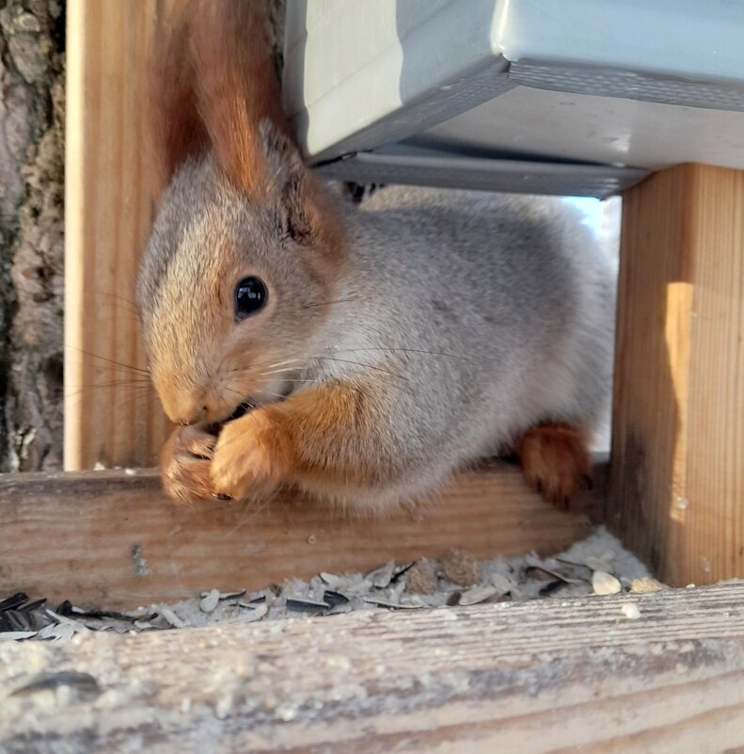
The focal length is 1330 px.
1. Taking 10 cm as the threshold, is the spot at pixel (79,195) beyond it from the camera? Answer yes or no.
yes
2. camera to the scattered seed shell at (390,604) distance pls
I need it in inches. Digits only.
11.2
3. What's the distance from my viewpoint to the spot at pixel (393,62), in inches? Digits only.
9.7
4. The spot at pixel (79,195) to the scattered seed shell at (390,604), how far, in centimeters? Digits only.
12.3
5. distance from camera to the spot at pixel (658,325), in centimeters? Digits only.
31.0
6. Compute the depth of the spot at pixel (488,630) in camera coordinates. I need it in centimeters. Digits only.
21.3
